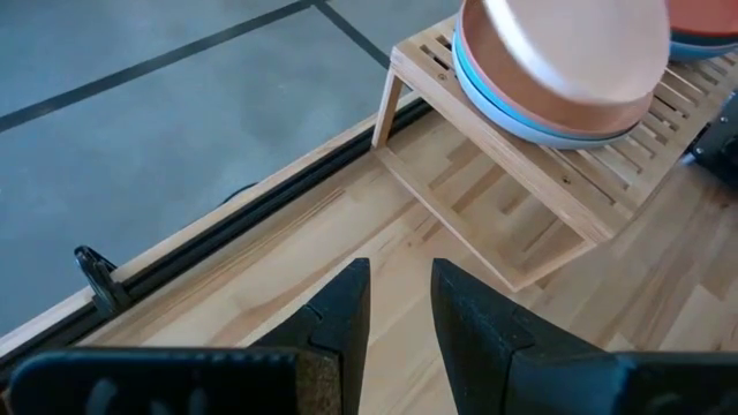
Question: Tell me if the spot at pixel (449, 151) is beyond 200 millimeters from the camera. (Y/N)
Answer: Y.

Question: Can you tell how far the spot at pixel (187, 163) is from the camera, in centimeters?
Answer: 143.4 centimeters.

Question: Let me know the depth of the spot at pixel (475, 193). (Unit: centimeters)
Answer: 49.7 centimeters.

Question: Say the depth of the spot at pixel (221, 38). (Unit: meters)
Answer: 1.788 meters.

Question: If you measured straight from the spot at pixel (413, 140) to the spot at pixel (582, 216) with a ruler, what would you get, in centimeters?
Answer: 27.1 centimeters.

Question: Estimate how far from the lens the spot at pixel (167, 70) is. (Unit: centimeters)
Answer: 163.9 centimeters.

